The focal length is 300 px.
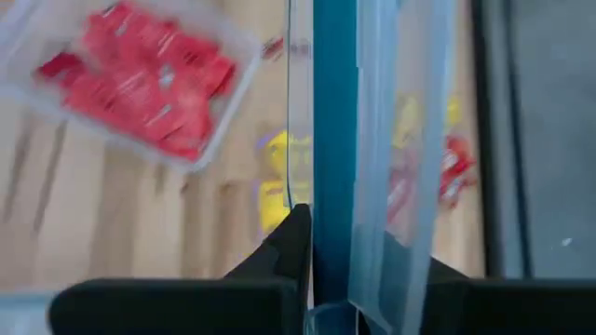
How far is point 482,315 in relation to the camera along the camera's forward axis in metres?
0.036

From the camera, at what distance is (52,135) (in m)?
0.321

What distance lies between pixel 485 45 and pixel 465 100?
0.356 feet

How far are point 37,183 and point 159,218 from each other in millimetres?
125

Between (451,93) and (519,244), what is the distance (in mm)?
261

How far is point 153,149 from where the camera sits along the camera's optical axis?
1.129 feet

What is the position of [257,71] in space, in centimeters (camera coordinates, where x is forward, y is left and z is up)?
(39.8, 5.3, 12.7)

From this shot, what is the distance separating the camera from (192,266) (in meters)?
0.331

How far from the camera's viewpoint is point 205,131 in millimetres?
365

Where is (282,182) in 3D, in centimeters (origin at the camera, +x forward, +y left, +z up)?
(37.5, 1.8, -1.9)

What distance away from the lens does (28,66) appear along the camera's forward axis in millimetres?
334

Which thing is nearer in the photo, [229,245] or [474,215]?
[229,245]

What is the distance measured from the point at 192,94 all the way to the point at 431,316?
1.229 feet

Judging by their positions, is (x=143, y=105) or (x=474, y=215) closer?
(x=143, y=105)

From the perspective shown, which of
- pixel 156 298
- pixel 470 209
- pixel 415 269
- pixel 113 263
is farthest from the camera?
pixel 470 209

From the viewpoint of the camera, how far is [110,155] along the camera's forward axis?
331 millimetres

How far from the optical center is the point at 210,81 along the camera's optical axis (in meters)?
0.380

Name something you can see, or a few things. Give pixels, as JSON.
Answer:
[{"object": "lid", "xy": [373, 140]}]
